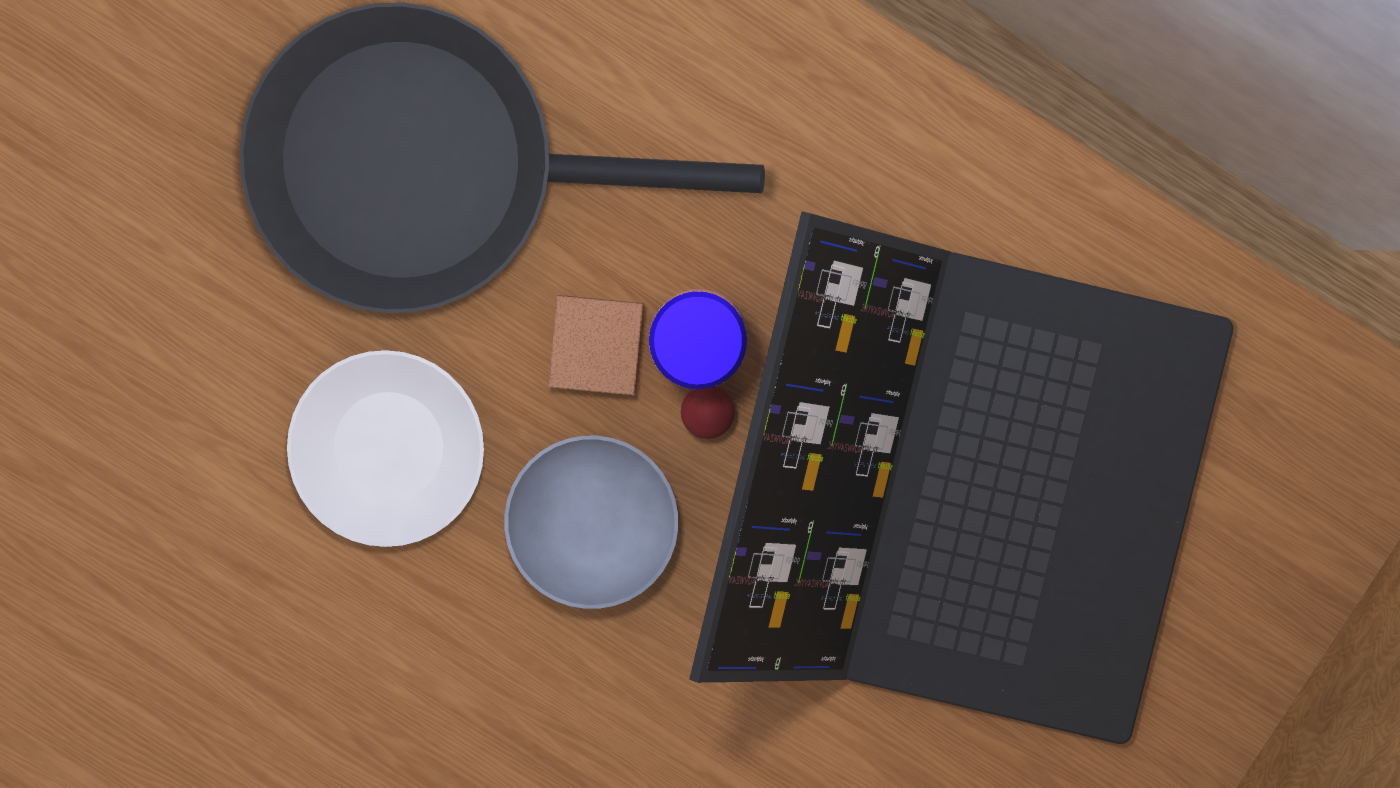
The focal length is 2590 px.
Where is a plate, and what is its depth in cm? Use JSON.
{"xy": [385, 448], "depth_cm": 206.1}
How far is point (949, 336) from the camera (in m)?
2.047
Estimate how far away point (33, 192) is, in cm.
205.4
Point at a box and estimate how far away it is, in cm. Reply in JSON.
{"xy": [596, 345], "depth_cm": 202.9}
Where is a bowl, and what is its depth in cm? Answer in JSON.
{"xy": [591, 522], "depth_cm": 206.4}
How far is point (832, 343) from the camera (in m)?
1.929
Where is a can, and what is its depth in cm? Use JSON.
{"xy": [698, 339], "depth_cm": 194.9}
